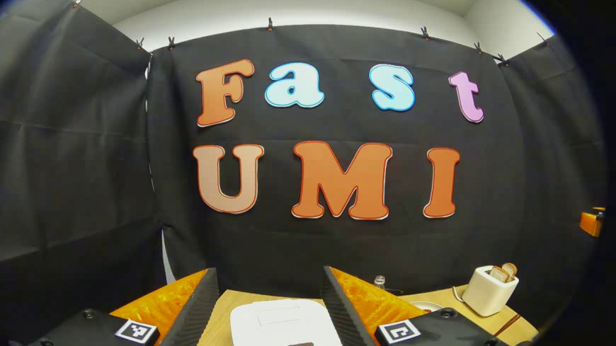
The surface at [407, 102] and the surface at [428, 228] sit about 0.557 m from each other.
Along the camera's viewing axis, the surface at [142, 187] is 0.806 m out.
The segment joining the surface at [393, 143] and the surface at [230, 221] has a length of 0.729 m.
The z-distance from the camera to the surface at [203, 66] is 0.872 m.
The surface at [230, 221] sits 0.863 m from the camera.
